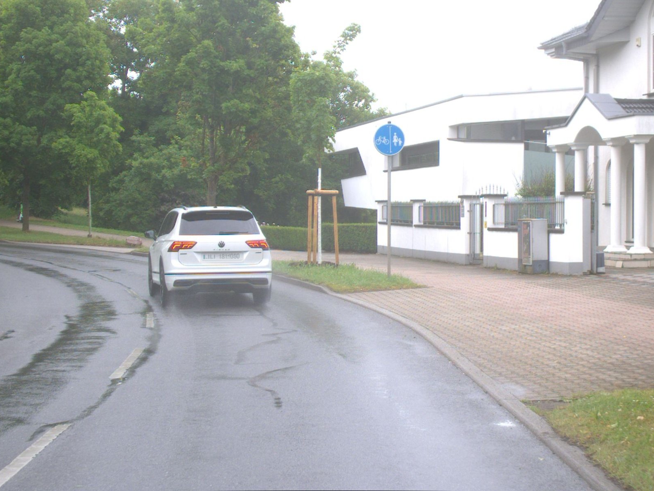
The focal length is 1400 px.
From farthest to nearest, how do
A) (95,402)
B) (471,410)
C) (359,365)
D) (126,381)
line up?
1. (359,365)
2. (126,381)
3. (95,402)
4. (471,410)

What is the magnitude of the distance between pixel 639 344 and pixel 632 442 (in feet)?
19.7

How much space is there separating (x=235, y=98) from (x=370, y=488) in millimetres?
33335

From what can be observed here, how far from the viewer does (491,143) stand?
184 feet

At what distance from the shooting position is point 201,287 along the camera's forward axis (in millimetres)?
22114

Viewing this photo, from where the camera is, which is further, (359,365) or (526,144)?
(526,144)

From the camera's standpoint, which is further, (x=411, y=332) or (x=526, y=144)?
(x=526, y=144)

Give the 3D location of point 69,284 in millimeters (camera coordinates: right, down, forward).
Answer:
(-5135, 772, 27940)

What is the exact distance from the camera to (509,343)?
50.4 ft

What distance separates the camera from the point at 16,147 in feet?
194

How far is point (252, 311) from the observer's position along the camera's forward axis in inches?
866

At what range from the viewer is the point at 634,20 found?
37570 millimetres

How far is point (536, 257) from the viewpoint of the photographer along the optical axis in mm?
28922

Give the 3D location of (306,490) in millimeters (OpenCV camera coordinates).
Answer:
(-115, 1358, 7828)

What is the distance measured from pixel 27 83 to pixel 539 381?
49083mm

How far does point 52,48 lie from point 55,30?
775 mm

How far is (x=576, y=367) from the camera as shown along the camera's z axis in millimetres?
12976

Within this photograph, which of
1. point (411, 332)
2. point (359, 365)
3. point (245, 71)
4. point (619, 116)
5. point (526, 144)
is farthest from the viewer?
point (526, 144)

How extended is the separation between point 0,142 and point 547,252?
120 feet

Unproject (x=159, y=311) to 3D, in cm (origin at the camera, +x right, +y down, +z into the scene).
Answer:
(-260, 102, 2176)

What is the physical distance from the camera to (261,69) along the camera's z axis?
39686mm

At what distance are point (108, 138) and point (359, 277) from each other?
108 feet

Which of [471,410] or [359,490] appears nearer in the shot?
[359,490]
